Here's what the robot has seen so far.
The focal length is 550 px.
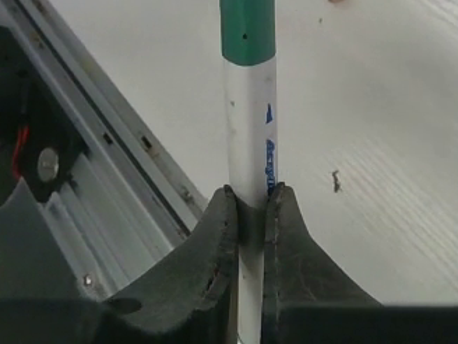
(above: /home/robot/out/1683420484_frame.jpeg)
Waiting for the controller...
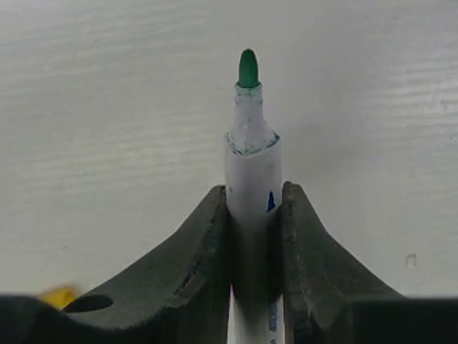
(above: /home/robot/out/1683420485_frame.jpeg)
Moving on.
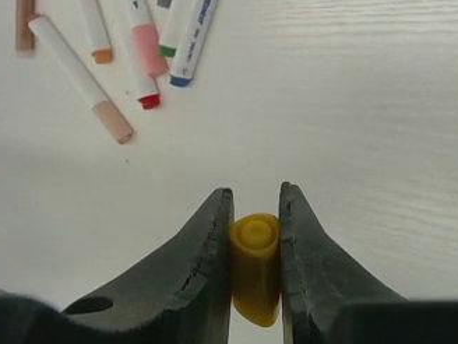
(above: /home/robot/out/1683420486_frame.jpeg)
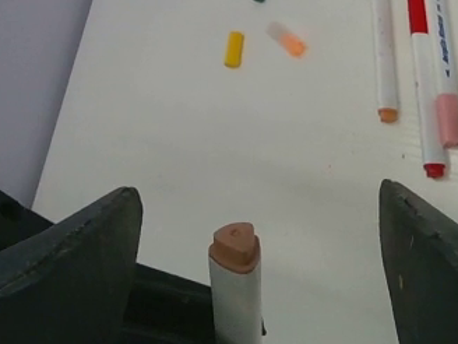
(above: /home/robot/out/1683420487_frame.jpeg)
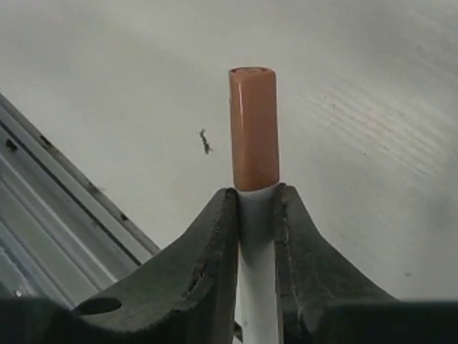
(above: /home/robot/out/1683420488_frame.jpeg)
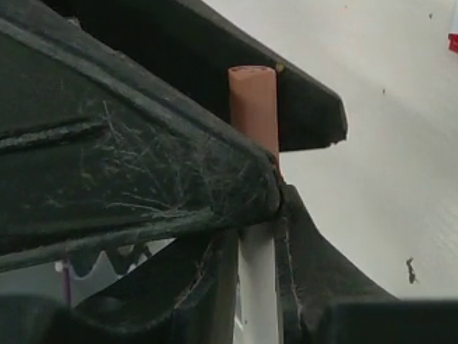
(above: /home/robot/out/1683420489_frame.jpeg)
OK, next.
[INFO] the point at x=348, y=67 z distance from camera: 30.3cm
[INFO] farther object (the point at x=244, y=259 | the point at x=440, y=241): the point at x=440, y=241
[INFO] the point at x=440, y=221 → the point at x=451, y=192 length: 1.5cm
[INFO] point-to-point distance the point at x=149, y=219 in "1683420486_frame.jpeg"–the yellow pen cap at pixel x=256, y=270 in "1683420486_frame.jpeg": 24.7cm
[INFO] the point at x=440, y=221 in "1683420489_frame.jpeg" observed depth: 25.3cm
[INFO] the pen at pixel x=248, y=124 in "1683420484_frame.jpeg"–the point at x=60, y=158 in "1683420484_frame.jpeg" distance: 36.1cm
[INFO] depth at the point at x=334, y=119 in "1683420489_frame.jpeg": 14.6cm
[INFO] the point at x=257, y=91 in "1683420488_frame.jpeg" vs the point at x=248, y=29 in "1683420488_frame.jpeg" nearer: the point at x=257, y=91 in "1683420488_frame.jpeg"
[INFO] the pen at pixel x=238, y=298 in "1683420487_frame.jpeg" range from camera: 14.0cm
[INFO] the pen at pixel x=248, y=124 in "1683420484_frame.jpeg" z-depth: 12.8cm
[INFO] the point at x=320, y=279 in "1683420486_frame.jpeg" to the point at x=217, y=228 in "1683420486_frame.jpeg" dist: 3.2cm
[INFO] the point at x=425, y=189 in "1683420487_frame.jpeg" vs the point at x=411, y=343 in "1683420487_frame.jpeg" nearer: the point at x=411, y=343 in "1683420487_frame.jpeg"
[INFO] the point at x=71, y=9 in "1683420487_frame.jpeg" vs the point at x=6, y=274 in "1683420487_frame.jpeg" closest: the point at x=6, y=274 in "1683420487_frame.jpeg"
